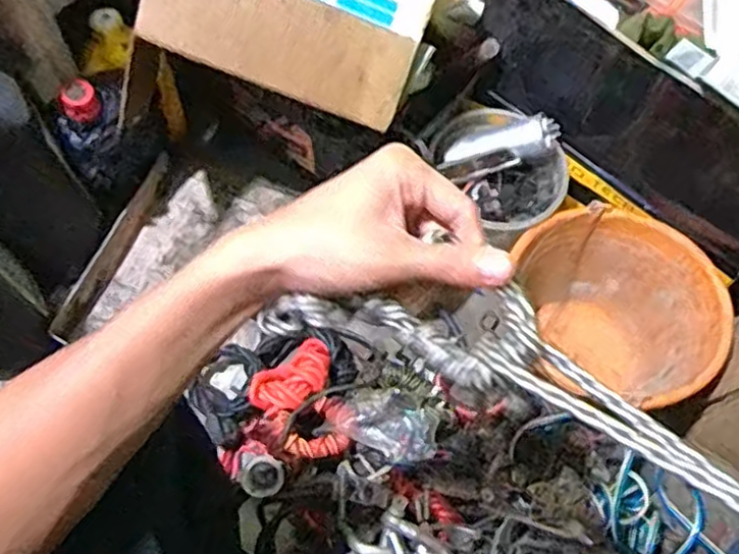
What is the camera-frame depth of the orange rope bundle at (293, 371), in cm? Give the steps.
Opposite edges: (251, 405), (329, 352)
True span across the view ≈ 11.3 cm
Span in pixels = √((329 − 251)² + (405 − 352)²) = 94 px
Focal length ≈ 690 px
Distance = focal length × true span ÷ span in pixels = 690 × 11.3 ÷ 94 = 82.9 cm
